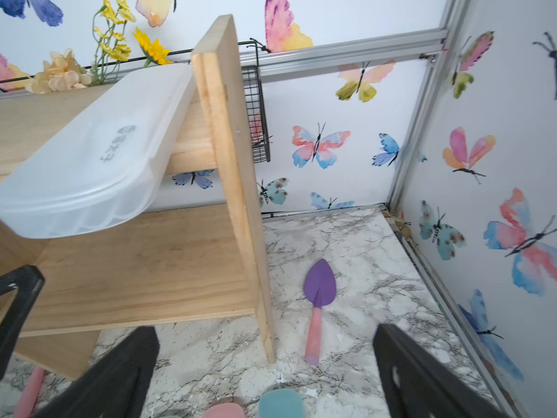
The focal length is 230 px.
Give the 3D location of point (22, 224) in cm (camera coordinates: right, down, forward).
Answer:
(-12.2, 0.7, 10.1)

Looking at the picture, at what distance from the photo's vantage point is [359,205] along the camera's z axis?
2.490ft

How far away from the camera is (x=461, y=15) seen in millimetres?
441

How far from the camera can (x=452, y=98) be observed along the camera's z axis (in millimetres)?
505

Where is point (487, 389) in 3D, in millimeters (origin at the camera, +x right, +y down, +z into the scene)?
(343, 278, 419)

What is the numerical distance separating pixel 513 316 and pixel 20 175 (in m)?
0.658

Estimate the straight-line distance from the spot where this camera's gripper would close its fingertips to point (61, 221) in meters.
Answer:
0.107

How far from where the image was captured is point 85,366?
445 mm

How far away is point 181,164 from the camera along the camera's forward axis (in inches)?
6.01

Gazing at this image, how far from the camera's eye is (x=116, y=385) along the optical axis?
0.070m

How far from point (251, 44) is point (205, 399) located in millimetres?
608

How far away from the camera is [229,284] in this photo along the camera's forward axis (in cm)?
32.7

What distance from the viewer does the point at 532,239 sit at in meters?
0.394

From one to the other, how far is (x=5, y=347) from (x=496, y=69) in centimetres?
67.3

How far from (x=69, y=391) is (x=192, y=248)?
1.061ft

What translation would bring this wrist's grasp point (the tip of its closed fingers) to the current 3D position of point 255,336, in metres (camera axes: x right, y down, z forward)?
(-0.041, 0.195, 0.387)

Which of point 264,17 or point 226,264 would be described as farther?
point 264,17

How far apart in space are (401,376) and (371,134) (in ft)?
1.981

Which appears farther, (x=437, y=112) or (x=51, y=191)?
(x=437, y=112)

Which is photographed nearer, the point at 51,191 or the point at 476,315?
the point at 51,191

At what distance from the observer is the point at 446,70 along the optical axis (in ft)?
1.640

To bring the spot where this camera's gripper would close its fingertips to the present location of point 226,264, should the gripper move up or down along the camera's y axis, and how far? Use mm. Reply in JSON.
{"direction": "down", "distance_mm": 29}

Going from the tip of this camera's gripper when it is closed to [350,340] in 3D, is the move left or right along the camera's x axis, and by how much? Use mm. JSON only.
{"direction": "right", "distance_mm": 146}

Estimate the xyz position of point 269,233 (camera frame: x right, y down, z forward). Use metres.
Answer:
(-0.028, 0.065, 0.674)

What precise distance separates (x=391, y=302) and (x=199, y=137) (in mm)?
524

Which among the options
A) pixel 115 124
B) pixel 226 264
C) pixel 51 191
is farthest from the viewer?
pixel 226 264

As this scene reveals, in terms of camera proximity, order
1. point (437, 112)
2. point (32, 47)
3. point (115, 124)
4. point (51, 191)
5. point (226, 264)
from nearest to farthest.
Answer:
point (51, 191) → point (115, 124) → point (226, 264) → point (32, 47) → point (437, 112)
